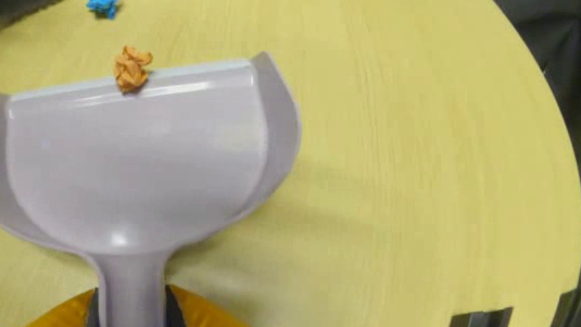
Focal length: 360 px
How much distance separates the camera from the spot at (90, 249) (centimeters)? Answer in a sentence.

I'd say 15.3 cm.

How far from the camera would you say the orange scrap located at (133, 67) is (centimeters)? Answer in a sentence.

It's 19.8 cm away.

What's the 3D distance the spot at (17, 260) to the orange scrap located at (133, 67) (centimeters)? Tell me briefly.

Roughly 15.6 cm.

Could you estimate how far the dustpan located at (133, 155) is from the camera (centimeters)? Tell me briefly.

Somewhere near 19.1 cm.

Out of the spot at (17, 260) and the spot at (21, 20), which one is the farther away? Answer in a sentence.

The spot at (21, 20) is further.

